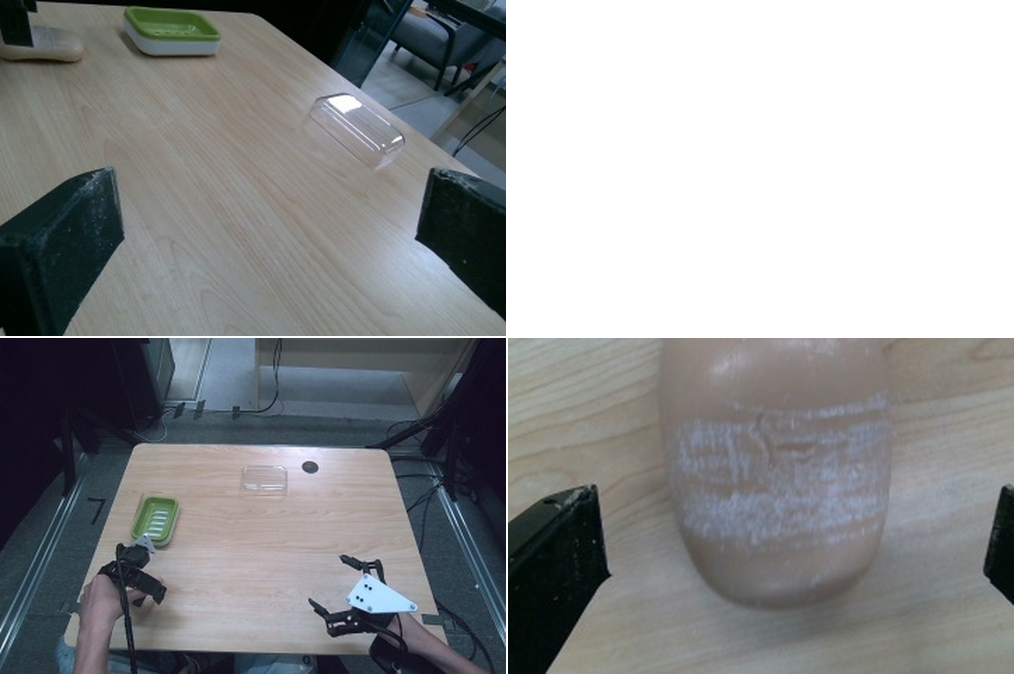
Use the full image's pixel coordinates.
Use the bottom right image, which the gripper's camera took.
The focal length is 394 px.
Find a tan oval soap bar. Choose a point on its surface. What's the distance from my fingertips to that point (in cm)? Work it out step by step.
Where the fingertips would meet: at (787, 519), depth ≈ 11.4 cm
Tan oval soap bar: at (778, 449), depth ≈ 7.5 cm
Forward = object depth - fingertip depth = 7.5 - 11.4 = -3.9 cm
Right of the fingertips ≈ -0.5 cm
Down from the fingertips ≈ -1.6 cm
Total distance = √(forward² + right² + down²) = √((-3.9)² + (-0.5)² + (-1.6)²) = 4.2 cm
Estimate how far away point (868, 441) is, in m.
0.08
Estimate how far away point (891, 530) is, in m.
0.13
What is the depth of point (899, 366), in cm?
10.8
